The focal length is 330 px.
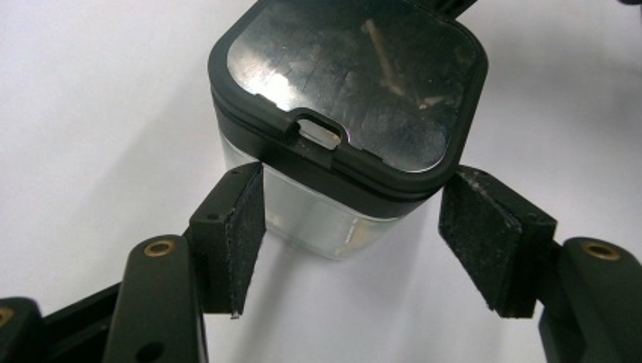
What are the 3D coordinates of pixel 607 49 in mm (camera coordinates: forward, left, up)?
(258, -227, 105)

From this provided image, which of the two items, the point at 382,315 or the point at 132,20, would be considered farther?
the point at 132,20

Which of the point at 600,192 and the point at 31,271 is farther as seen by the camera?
the point at 600,192

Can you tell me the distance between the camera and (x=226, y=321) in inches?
5.63

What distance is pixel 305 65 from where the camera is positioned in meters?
0.10

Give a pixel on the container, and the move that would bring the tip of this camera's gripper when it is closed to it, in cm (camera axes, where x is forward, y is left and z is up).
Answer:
(333,220), offset (0.8, 0.5, -1.2)

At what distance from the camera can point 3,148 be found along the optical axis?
0.518 feet

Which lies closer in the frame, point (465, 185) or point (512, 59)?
point (465, 185)

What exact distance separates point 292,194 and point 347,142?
24 mm

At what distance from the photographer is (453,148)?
94 mm

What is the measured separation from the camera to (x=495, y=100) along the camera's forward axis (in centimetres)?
21.9

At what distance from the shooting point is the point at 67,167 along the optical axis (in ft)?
0.52

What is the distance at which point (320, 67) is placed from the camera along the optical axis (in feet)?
0.33

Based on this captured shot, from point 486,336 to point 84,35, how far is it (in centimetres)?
27.4

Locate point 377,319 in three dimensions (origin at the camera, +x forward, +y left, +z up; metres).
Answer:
(0.153, -0.026, -0.065)

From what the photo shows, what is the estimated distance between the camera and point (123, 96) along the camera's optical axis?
17.9 cm

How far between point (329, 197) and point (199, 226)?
47 mm
